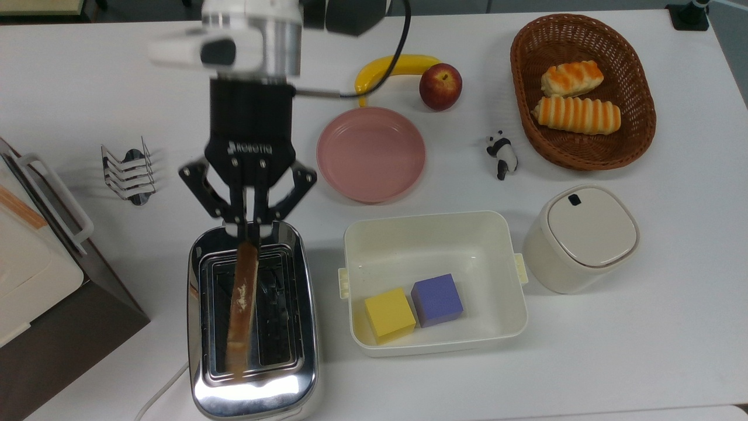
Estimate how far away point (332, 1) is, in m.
0.516
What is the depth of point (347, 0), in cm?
51.6
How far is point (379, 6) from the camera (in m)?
0.533
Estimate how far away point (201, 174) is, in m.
0.488
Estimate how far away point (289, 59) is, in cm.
45.8
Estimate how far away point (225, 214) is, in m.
0.504
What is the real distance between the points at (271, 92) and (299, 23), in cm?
6.7
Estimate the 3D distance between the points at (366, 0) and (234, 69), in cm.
15.5
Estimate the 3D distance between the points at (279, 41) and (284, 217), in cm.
16.2
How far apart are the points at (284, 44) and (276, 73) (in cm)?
2.8
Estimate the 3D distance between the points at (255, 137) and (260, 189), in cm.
5.3
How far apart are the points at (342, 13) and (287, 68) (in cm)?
10.9
